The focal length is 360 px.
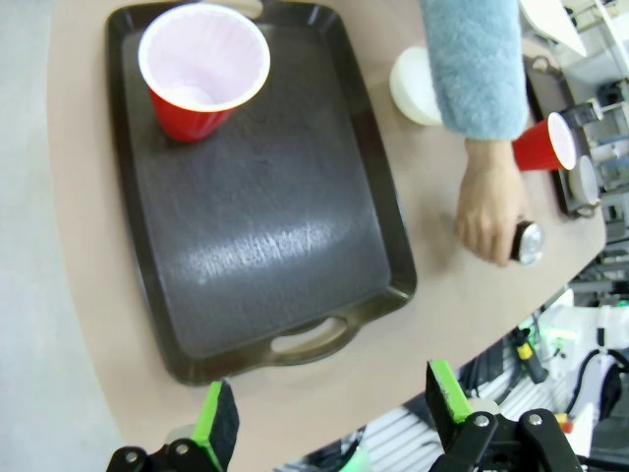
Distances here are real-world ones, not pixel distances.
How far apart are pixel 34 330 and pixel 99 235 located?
11.5 centimetres

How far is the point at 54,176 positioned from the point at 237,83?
19.2 centimetres

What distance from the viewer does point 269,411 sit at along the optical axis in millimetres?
353

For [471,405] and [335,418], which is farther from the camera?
[335,418]

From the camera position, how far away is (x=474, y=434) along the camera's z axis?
78 millimetres

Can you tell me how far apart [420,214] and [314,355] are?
0.751 feet

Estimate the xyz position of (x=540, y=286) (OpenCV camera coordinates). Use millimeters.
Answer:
(444, 82, 576)

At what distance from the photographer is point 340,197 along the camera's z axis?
405 millimetres

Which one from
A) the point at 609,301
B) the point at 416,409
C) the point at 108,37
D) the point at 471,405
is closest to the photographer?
the point at 471,405

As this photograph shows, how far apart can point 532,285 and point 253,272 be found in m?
0.51

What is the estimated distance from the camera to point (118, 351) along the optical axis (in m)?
0.29

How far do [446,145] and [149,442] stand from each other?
539 mm

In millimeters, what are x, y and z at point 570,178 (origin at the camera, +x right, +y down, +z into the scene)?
(599, -148, 646)

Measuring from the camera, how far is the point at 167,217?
1.060 feet

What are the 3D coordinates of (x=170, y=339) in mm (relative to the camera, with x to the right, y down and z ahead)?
(-128, 90, 311)

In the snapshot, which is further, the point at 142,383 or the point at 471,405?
the point at 142,383

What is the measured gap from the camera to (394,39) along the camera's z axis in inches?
18.61

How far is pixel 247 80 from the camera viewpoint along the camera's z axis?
0.870ft

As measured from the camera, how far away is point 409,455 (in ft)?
1.92

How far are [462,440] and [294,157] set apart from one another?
34.5 centimetres

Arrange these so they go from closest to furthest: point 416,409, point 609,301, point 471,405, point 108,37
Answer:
point 471,405, point 108,37, point 416,409, point 609,301

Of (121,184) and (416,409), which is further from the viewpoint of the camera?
(416,409)

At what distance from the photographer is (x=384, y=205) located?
41.4cm
